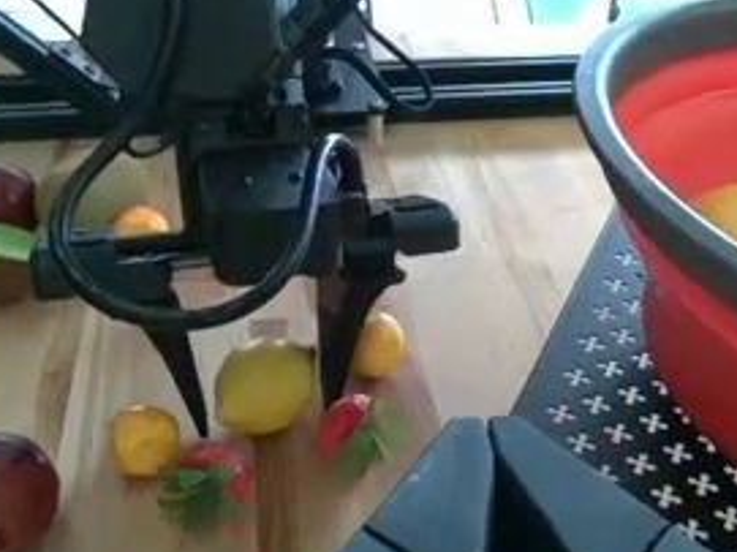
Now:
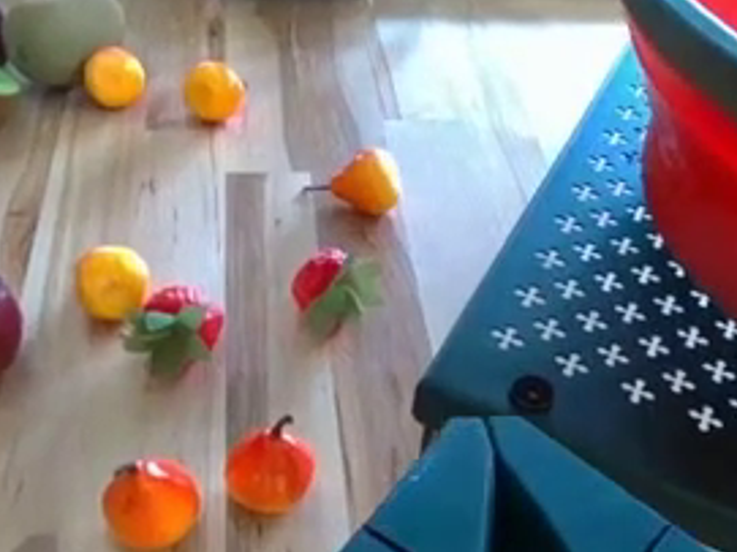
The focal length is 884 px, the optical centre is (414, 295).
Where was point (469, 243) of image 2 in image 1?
[487, 376]
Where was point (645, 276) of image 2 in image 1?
[654, 424]
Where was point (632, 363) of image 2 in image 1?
hidden
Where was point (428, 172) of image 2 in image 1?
[444, 307]
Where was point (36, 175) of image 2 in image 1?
[69, 335]
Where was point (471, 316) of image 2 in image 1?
hidden
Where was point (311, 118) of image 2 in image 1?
hidden
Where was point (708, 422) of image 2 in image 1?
out of view
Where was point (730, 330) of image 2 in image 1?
out of view
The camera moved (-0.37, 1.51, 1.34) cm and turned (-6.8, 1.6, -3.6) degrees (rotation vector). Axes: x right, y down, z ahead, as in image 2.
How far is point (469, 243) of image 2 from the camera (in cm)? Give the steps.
In image 1: (487, 376)
Lens distortion: small
With the camera's turn undone = (487, 376) rotated by (6.8, -1.6, 3.6) degrees = (460, 274)
Parallax in y = 274 - 243 = 31 px
Pixels from centre = 274 - 295 = -21 px
Depth = (focal length · move down - pixels from centre · move ahead) / parallax = (884 · 1.51 - (-21) · 1.34) / 31 = (1334.84 - (-28.14)) / 31 = 1362.98 / 31 = 44.0 cm
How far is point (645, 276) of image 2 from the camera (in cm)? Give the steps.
In image 1: (654, 424)
Lens distortion: small
With the camera's turn undone = (654, 424) rotated by (6.8, -1.6, 3.6) degrees = (620, 331)
Parallax in y = 331 - 276 = 55 px
Pixels from centre = 331 - 295 = 36 px
Depth = (focal length · move down - pixels from centre · move ahead) / parallax = (884 · 1.51 - 36 · 1.34) / 55 = (1334.84 - 48.24) / 55 = 1286.6 / 55 = 23.4 cm
